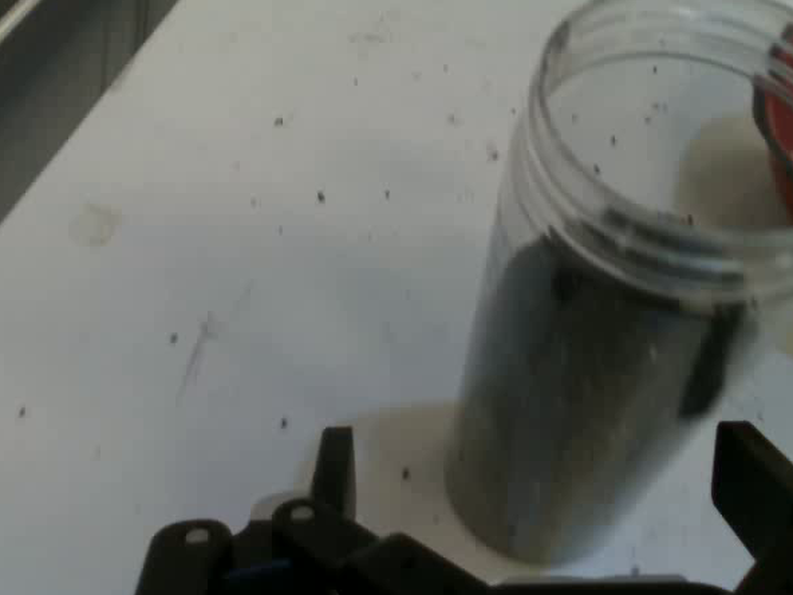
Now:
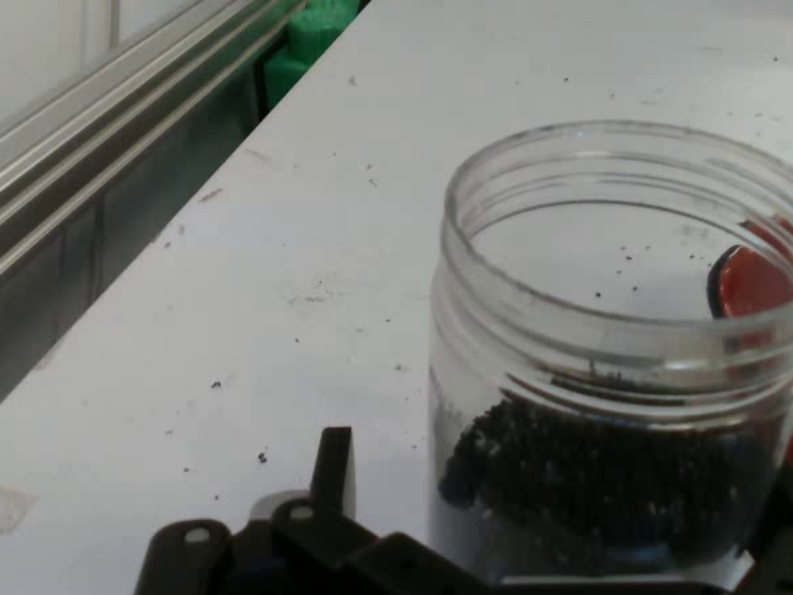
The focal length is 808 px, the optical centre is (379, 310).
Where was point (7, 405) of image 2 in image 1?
[88, 125]
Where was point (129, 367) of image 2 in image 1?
[197, 97]
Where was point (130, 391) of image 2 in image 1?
[200, 122]
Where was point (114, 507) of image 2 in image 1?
[192, 229]
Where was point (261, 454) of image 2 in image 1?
[322, 194]
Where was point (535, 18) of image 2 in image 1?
out of view
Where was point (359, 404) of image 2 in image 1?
[413, 153]
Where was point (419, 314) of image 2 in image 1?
[479, 63]
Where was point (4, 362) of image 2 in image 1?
[62, 64]
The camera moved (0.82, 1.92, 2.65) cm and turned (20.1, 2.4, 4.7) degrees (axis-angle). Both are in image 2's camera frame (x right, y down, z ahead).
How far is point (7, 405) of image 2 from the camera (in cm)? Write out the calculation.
In image 1: (88, 125)
Lens distortion: small
Without the rotation = (88, 125) rotated by (-20.1, -2.4, -4.7) degrees = (50, 437)
Shift in x = 50 − 7 = 43 px
Pixels from centre = 50 − 379 = -329 px
Depth = (focal length × move right − pixels from centre × move ahead) / shift = (808 × 0.82 − (-329) × 2.65) / 43 = (662.56 − (-871.85)) / 43 = 1534.41 / 43 = 35.7 cm
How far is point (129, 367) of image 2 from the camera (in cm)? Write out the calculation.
In image 1: (197, 97)
Lens distortion: small
Without the rotation = (197, 97) rotated by (-20.1, -2.4, -4.7) degrees = (161, 401)
Shift in y = 401 − 367 = 34 px
Pixels from centre = 401 − 310 = 91 px
Depth = (focal length × move down − pixels from centre × move ahead) / shift = (808 × 1.92 − 91 × 2.65) / 34 = (1551.36 − 241.15) / 34 = 1310.21 / 34 = 38.5 cm
